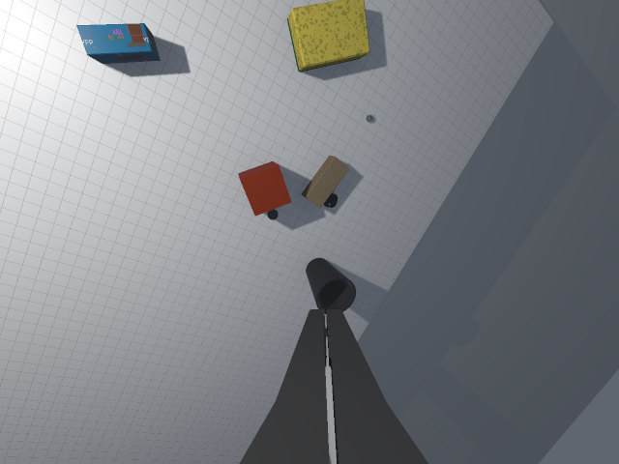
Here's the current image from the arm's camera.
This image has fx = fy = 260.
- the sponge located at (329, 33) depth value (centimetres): 34
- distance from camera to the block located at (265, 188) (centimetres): 36
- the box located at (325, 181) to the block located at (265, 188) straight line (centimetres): 10
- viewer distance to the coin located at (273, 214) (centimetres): 43
